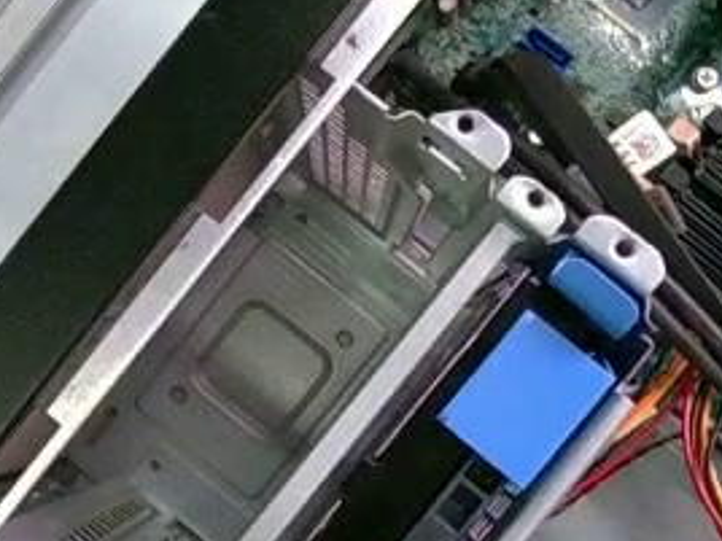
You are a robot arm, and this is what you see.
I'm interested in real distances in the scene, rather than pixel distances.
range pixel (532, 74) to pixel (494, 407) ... 11.6 cm
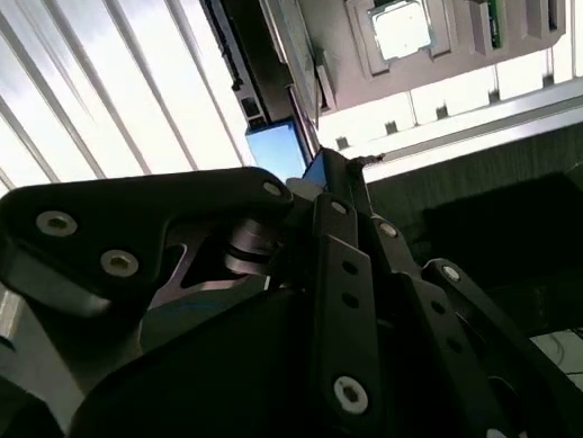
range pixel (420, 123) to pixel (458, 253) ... 89.1 cm
